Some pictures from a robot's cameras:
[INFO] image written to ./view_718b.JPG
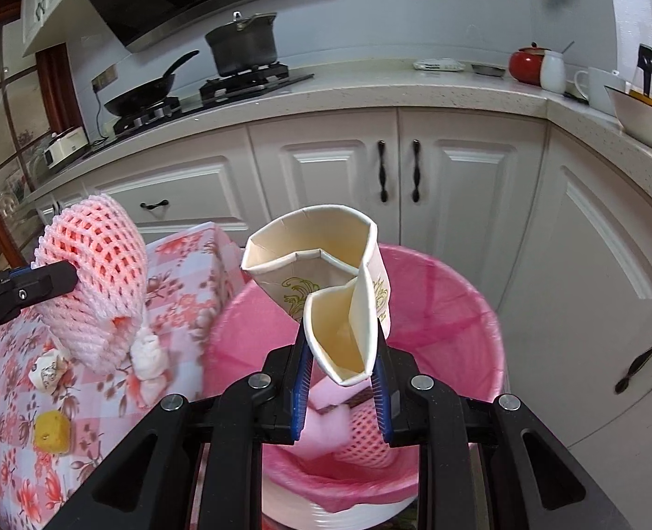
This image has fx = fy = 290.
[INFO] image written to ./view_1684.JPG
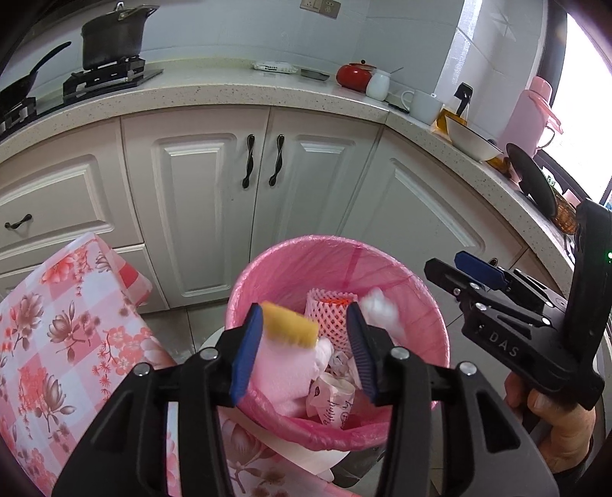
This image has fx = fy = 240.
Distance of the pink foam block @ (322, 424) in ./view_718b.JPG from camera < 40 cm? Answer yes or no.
yes

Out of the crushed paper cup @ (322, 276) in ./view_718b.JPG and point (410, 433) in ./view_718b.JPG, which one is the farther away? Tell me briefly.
The more distant is the crushed paper cup @ (322, 276) in ./view_718b.JPG.

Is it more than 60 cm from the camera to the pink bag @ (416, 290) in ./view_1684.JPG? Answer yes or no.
no

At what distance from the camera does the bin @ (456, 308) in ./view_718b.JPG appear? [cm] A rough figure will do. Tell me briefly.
That's 25 cm.

